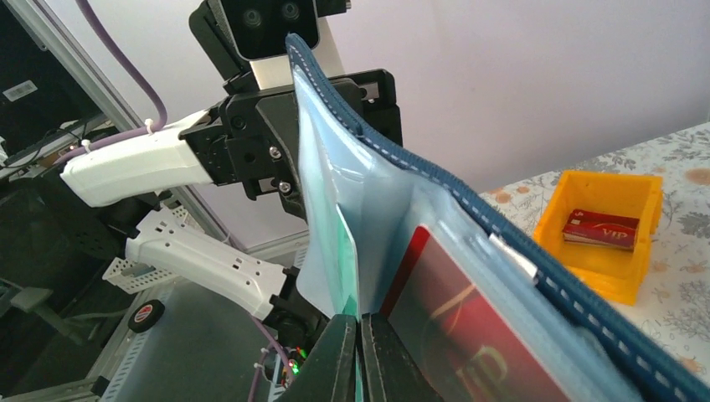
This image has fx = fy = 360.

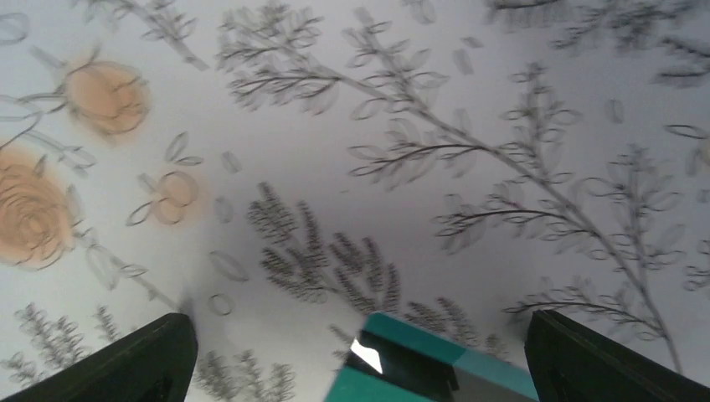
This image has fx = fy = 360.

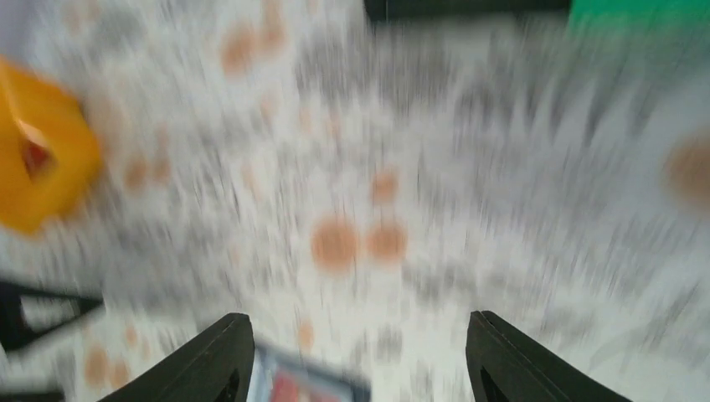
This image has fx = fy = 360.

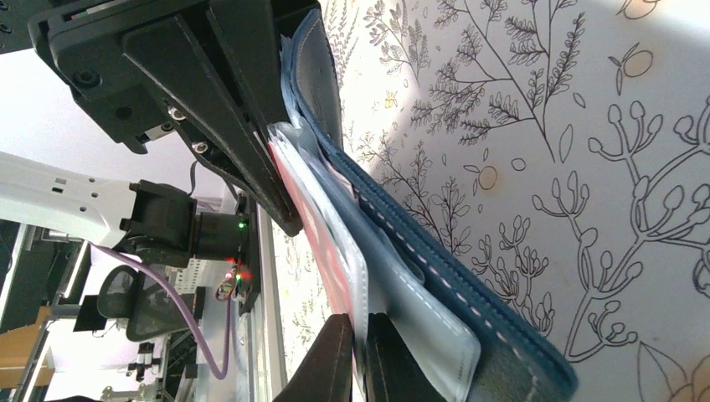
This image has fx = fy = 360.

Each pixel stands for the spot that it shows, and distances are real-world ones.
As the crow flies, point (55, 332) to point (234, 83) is 429.5cm.
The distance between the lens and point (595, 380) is 9.2cm.
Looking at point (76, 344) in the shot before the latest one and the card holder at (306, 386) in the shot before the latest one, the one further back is point (76, 344) in the shot before the latest one.
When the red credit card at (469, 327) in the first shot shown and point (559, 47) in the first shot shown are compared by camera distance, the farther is point (559, 47) in the first shot shown.
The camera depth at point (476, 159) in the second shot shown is 8.5cm.
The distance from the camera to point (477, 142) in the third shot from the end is 8.4cm.
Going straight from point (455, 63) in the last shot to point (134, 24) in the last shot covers 12.5cm.
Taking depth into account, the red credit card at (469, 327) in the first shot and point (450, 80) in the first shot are 60.9cm apart.
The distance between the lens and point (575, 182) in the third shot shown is 19.9cm.
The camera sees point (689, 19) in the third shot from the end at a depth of 7.7cm.
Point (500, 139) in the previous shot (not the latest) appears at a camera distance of 22.1cm.
